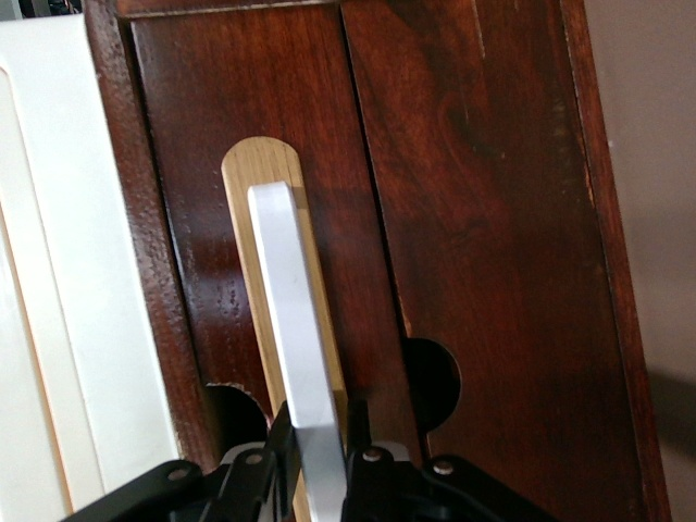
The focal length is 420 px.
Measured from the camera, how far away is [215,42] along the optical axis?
158 millimetres

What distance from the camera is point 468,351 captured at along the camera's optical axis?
0.18 meters

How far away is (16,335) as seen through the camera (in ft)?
0.49

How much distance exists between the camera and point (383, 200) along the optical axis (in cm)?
17.0

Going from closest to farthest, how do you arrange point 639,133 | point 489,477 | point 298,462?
point 489,477 → point 298,462 → point 639,133

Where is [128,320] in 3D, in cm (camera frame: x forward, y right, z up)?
(15.6, -8.2, -2.0)

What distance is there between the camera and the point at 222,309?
161mm

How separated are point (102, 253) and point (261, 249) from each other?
66 millimetres

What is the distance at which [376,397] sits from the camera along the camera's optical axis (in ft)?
0.56

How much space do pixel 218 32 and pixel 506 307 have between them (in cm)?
15.9

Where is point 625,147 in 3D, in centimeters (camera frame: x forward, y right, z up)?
(18.0, 11.8, 5.1)

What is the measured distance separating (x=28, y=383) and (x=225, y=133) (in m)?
0.12

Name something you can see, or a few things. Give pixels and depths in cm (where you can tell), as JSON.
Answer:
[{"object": "white handle", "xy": [285, 295], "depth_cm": 13.3}, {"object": "tan strip", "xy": [252, 181]}]

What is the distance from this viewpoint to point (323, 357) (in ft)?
0.45

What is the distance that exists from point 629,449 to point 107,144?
0.836 ft

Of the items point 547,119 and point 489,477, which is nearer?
point 489,477

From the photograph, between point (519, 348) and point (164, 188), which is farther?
point (519, 348)

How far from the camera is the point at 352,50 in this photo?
167mm
